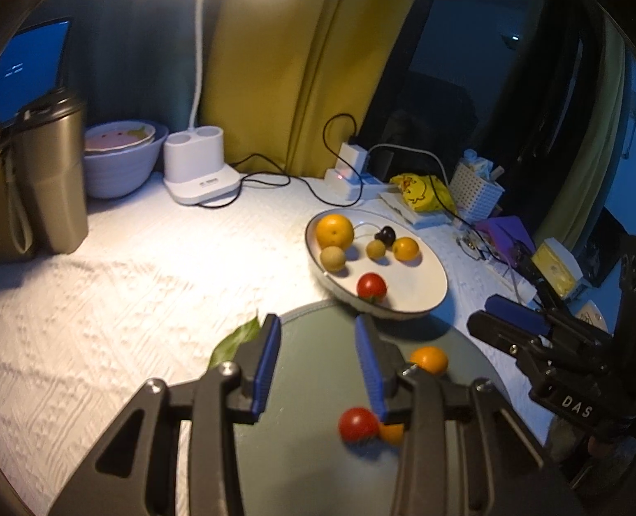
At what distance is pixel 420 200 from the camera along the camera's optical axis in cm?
41.1

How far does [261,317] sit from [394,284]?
0.508 feet

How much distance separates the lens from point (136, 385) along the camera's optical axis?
12.8 centimetres

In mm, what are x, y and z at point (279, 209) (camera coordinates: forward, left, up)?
(345, 54, 67)

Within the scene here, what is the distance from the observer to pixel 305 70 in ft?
0.93

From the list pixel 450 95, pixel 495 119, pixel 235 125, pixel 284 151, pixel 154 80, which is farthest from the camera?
pixel 495 119

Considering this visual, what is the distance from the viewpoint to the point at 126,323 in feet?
0.52

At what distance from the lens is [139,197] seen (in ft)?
0.90

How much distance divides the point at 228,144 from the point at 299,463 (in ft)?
1.36

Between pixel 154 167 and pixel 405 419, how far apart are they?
427mm

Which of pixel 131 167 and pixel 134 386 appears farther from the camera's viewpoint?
pixel 131 167

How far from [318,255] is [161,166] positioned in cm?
28.7

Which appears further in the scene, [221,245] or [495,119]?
[495,119]

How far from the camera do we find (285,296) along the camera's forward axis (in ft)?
0.77

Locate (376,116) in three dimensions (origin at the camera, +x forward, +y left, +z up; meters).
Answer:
(0.449, -0.120, 0.291)

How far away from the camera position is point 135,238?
0.740 feet

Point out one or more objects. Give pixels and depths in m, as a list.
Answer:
- red tomato (358, 424): 0.138 m

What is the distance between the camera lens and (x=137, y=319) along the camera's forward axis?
6.51 inches
